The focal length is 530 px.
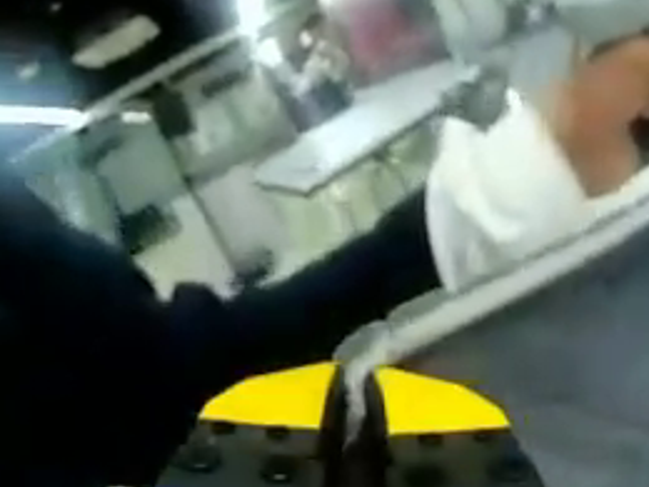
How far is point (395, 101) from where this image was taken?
66.7cm

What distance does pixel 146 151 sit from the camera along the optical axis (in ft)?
15.96

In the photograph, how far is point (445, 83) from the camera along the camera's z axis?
0.59 metres

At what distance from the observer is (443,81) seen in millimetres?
593

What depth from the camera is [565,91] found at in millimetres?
246

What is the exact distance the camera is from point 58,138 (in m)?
4.80

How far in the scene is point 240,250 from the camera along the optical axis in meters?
3.98

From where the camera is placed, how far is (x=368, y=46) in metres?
0.76

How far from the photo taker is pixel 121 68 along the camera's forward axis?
16.016 feet
